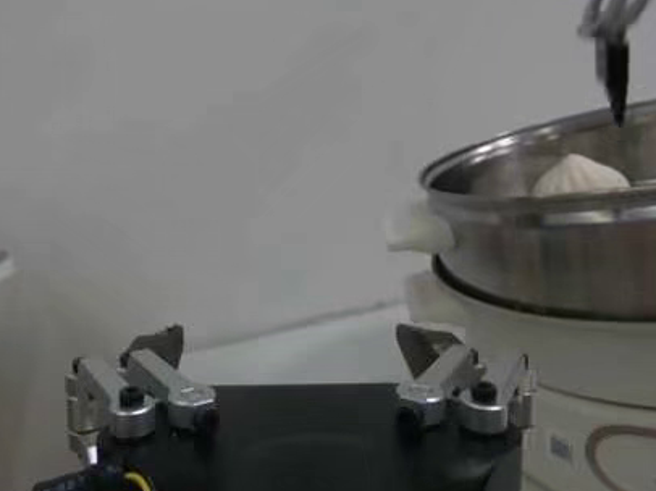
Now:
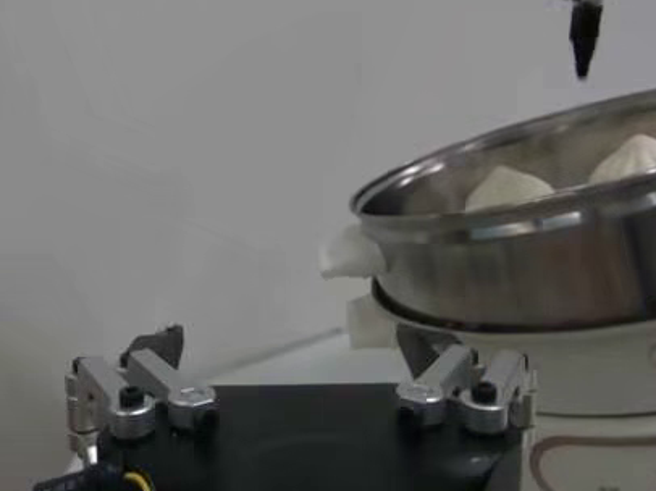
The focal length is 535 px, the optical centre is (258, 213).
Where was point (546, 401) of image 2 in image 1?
[609, 389]
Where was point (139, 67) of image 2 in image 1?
[208, 28]
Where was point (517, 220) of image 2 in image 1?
[595, 209]
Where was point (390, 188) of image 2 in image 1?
[460, 165]
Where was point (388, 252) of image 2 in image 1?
[457, 230]
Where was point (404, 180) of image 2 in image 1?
[476, 158]
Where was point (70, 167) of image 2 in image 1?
[133, 123]
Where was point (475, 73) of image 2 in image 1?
[551, 56]
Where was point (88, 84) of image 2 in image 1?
[156, 43]
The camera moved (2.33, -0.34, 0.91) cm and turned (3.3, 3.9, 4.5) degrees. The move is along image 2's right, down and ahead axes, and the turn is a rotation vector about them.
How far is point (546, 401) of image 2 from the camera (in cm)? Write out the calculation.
In image 1: (609, 389)
Lens distortion: small
With the camera's turn undone = (609, 389) rotated by (-3.3, -3.9, -4.5) degrees = (578, 389)
Parallax in x = 578 - 546 = 32 px
Pixels from centre = 578 - 258 = 320 px
Depth = (focal length * move right - pixels from centre * move ahead) / parallax = (535 * 2.33 - 320 * 0.91) / 32 = (1246.55 - 291.2) / 32 = 955.35 / 32 = 29.9 cm
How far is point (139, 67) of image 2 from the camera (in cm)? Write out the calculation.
In image 1: (208, 28)
Lens distortion: small
With the camera's turn undone = (208, 28) rotated by (-3.3, -3.9, -4.5) degrees = (159, 66)
Parallax in x = 159 - 139 = 20 px
Pixels from centre = 159 - 258 = -99 px
Depth = (focal length * move right - pixels from centre * move ahead) / parallax = (535 * 2.33 - (-99) * 0.91) / 20 = (1246.55 - (-90.09)) / 20 = 1336.64 / 20 = 66.8 cm
